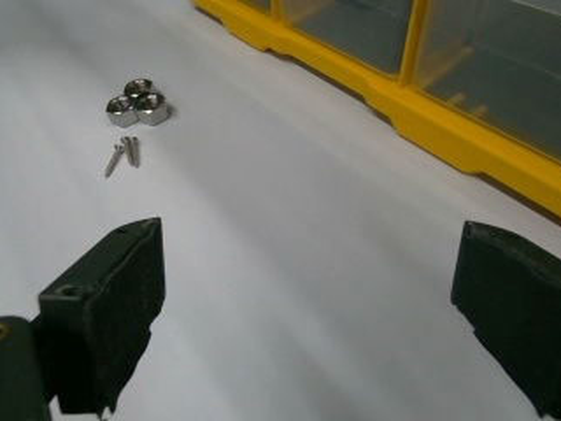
The nut at pixel (151, 107) less wide than 2 inches?
yes
